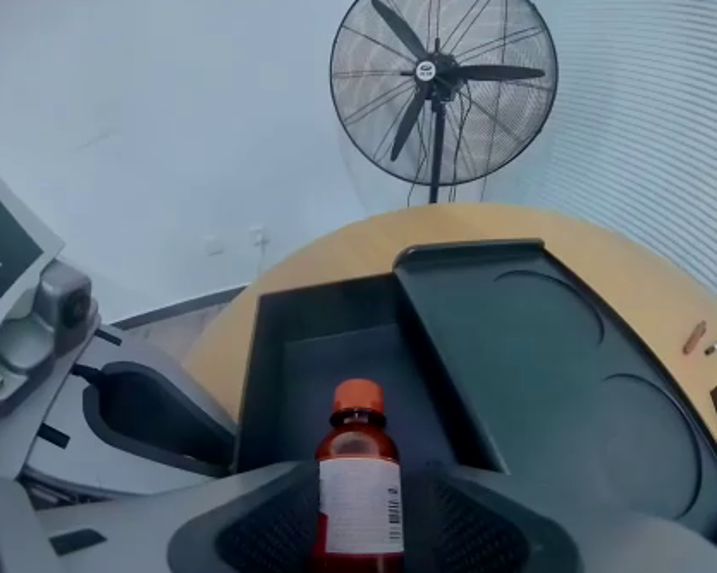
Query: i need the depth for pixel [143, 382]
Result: Approx. 11.3 cm.
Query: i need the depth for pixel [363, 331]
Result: Approx. 22.4 cm.
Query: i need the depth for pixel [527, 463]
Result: Approx. 7.5 cm.
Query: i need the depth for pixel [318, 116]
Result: Approx. 109.6 cm.
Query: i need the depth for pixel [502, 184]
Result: Approx. 106.1 cm.
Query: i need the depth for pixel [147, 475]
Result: Approx. 7.0 cm.
